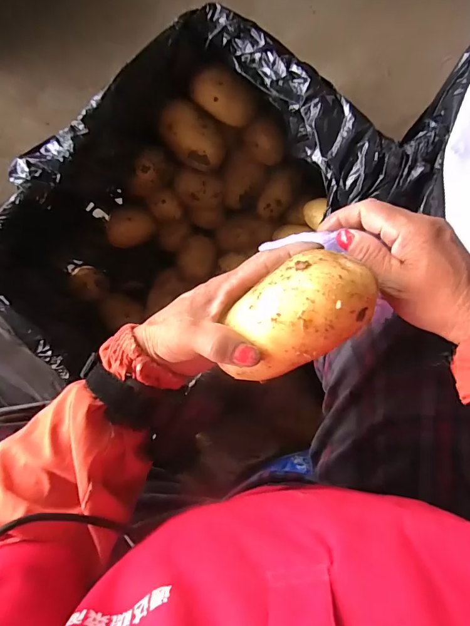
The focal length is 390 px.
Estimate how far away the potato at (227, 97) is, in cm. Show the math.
Edge pixels: (196, 75), (252, 118)
True size ~ 10.6 cm
Size in pixels = sqrt((252 - 196)**2 + (118 - 75)**2) = 71 px
Distance = focal length * true size / size in pixels = 390 * 10.6 / 71 = 58.2 cm
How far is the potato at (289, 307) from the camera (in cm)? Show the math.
Edge pixels: (221, 369), (363, 265)
True size ~ 10.6 cm
Size in pixels = sqrt((363 - 221)**2 + (369 - 265)**2) = 176 px
Distance = focal length * true size / size in pixels = 390 * 10.6 / 176 = 23.5 cm
